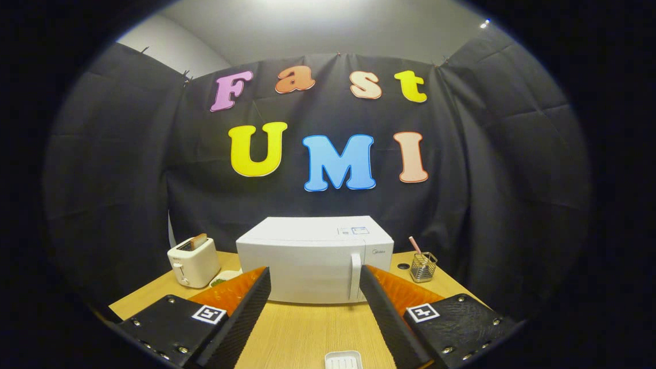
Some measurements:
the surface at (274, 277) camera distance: 42.4 cm
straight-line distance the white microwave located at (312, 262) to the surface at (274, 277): 12.0 cm
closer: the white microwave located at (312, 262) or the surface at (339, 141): the white microwave located at (312, 262)
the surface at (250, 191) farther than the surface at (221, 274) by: 34.2 cm
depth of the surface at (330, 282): 42.6 cm
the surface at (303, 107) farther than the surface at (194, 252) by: 46.0 cm
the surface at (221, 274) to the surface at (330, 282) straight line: 45.2 cm
